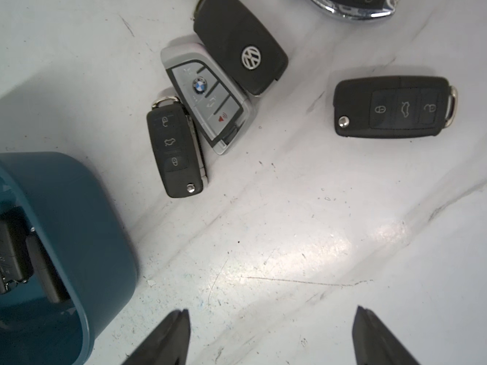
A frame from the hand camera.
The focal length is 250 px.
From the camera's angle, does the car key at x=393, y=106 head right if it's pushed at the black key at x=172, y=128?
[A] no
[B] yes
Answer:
[A]
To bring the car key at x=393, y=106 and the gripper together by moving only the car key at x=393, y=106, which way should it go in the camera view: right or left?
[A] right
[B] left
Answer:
[B]
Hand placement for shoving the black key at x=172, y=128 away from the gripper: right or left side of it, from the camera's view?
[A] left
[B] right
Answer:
[B]
